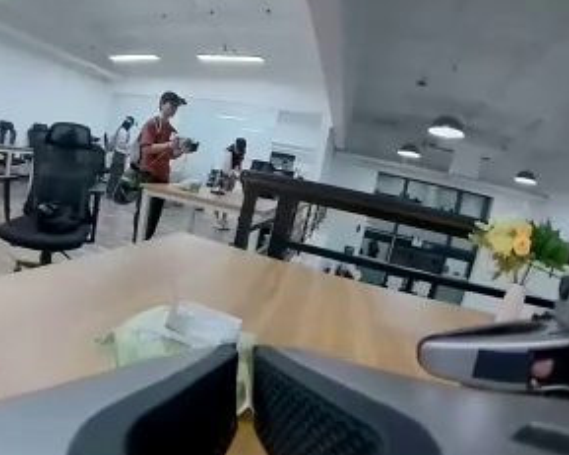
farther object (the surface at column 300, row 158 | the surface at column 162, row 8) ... The surface at column 300, row 158.
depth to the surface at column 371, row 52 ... 4.18m.
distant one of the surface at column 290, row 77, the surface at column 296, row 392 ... The surface at column 290, row 77.
